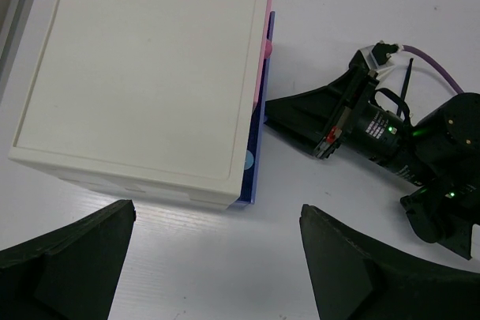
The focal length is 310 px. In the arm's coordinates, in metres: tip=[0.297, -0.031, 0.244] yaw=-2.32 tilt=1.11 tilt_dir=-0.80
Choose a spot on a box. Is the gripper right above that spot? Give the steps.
Box: pixel (140, 84)
Spot straight below the gripper: (203, 232)
Gap right in the image: about -0.054 m
Gap up in the image: about 0.103 m
Image right, in the arm's axes = (cos(yaw), sin(yaw)) = (cos(-2.32), sin(-2.32)) = (-0.681, -0.732)
Image up, in the arm's axes = (-sin(yaw), cos(yaw)) = (0.732, -0.681)
Move = gap right * image right + gap up * image up = -0.054 * (-0.681, -0.732) + 0.103 * (0.732, -0.681) = (0.112, -0.031) m
Goal = tip + move = (0.297, -0.031) + (0.112, -0.031) = (0.409, -0.062) m
Length of the move = sqrt(0.112^2 + (-0.031)^2) = 0.116 m
Lined up (within 0.02 m)? 0.116 >= 0.02, so no
